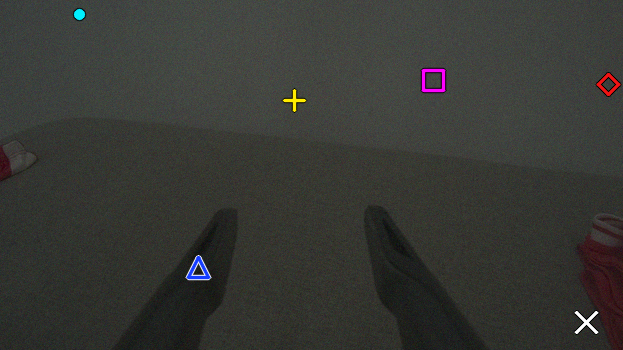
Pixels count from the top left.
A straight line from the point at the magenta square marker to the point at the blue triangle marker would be 52.0 centimetres long.
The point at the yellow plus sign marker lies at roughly 60.8 centimetres from the camera.
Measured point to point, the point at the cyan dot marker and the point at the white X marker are 91.2 centimetres apart.
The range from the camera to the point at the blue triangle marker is 8.3 centimetres.
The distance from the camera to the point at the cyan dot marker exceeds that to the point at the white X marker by 48.2 centimetres.
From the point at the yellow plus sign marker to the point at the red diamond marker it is 47.9 centimetres.
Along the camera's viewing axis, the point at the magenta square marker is 52.0 centimetres out.
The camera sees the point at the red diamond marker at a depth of 44.8 centimetres.
